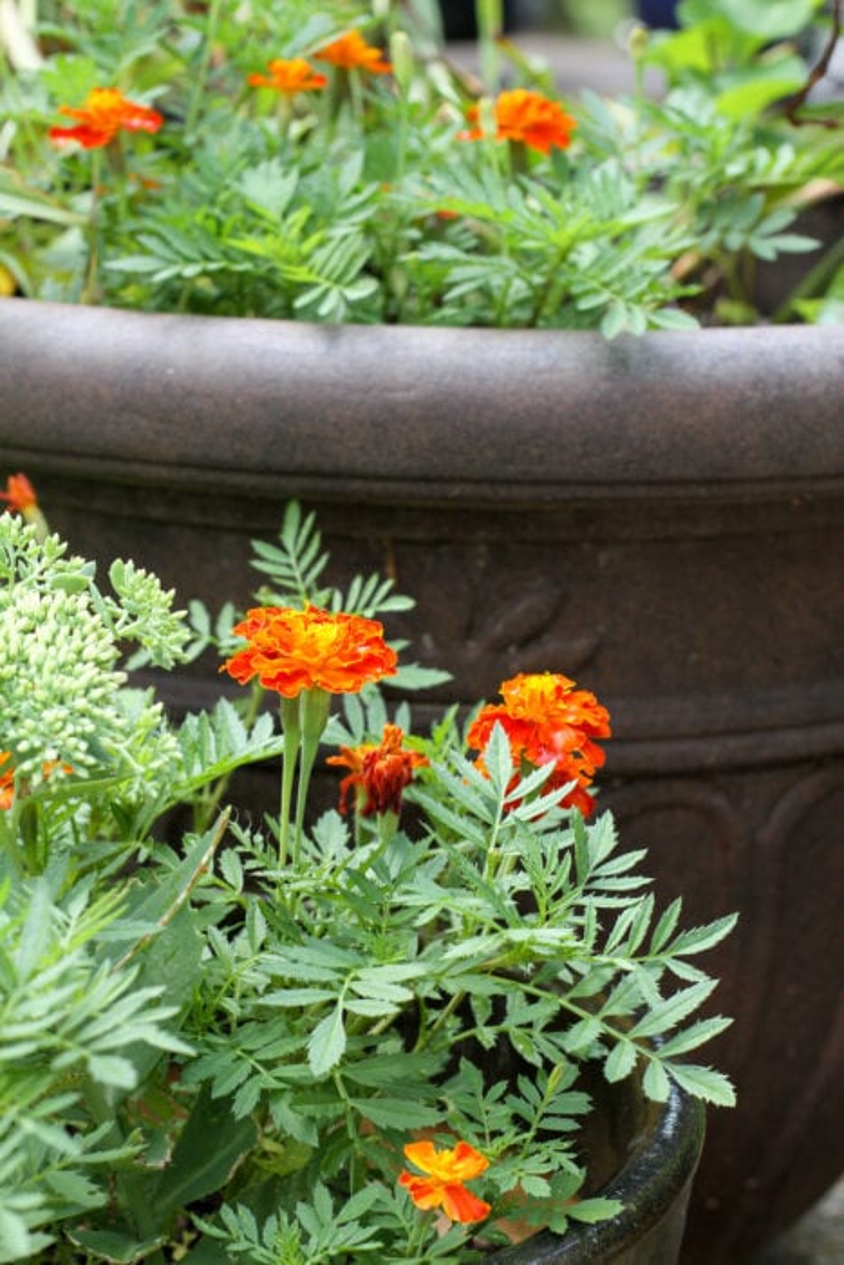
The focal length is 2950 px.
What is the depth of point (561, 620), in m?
1.191
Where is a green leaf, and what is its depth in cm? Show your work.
Location: (203, 1155)
Edges: (159, 1220), (232, 1112)
Span in the image = √((232 − 159)² + (1220 − 1112)²) = 130 px
Real span ≈ 4.0 cm
Distance = focal length × real span ÷ span in the image = 2950 × 4.0 ÷ 130 = 90.8 cm
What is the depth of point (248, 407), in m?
1.149
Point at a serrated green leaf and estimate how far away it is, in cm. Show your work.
Location: (673, 1009)
Edges: (631, 1036), (716, 980)
Span in the image = √((716 − 631)² + (1036 − 980)²) = 102 px
Real span ≈ 3.0 cm
Distance = focal length × real span ÷ span in the image = 2950 × 3.0 ÷ 102 = 86.8 cm
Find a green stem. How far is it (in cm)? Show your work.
Location: (288, 770)
Edges: (282, 868), (293, 698)
Span in the image = √((293 − 282)² + (868 − 698)²) = 170 px
Real span ≈ 5.2 cm
Distance = focal length × real span ÷ span in the image = 2950 × 5.2 ÷ 170 = 90.2 cm
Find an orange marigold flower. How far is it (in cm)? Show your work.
Location: (309, 651)
Edges: (237, 651), (394, 655)
Span in the image = √((394 − 237)² + (655 − 651)²) = 157 px
Real span ≈ 4.7 cm
Distance = focal length × real span ÷ span in the image = 2950 × 4.7 ÷ 157 = 88.3 cm
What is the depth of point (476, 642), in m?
1.189
